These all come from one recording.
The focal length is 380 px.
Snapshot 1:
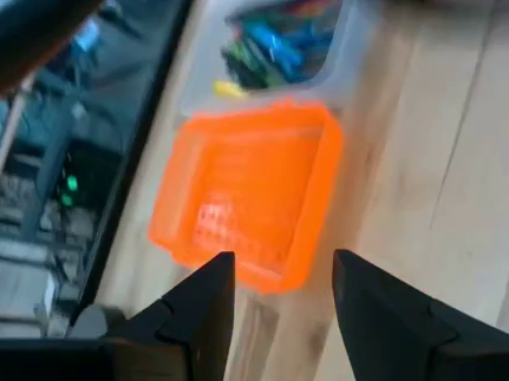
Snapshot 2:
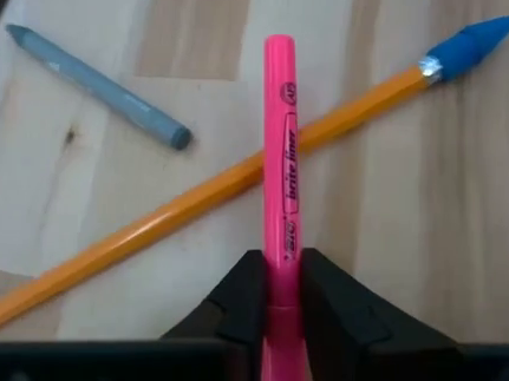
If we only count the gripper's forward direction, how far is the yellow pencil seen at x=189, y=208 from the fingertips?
0.006 m
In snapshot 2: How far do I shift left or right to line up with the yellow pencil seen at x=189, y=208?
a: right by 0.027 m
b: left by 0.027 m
b
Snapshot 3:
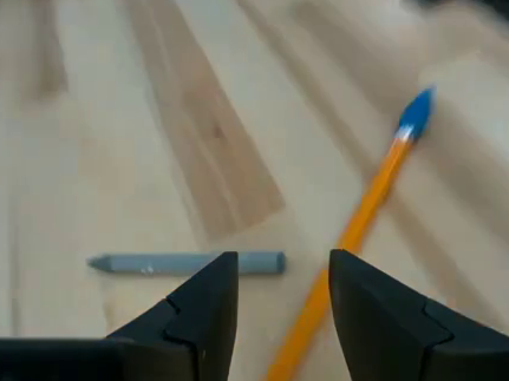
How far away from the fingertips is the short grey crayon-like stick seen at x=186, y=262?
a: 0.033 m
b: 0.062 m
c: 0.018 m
b
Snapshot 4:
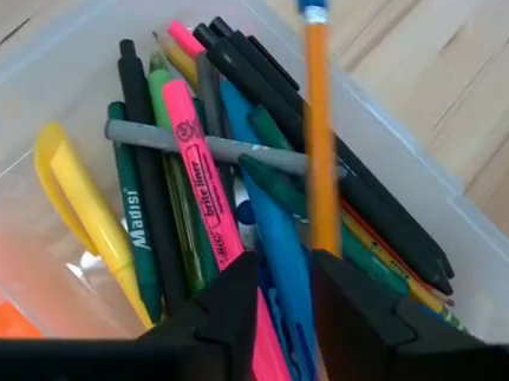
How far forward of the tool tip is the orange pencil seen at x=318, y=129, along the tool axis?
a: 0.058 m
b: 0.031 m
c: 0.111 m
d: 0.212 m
b
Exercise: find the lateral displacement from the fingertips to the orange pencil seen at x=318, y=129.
right by 0.012 m
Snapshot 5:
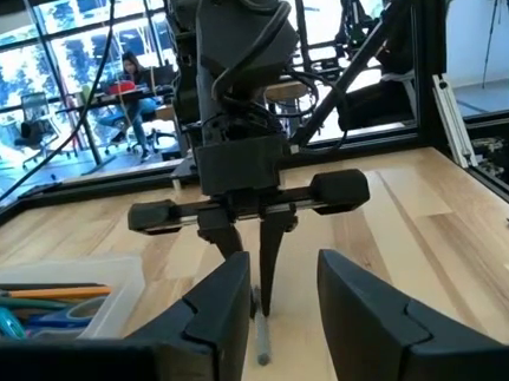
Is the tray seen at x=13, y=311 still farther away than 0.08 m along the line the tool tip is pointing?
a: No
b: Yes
b
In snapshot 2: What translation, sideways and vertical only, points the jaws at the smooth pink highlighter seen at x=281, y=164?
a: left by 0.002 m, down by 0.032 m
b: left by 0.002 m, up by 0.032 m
b
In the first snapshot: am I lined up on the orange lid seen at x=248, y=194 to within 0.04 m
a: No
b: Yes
a
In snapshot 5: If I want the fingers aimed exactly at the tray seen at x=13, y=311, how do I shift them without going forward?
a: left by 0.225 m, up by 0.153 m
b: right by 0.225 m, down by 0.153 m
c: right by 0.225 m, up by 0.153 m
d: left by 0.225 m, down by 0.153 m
d
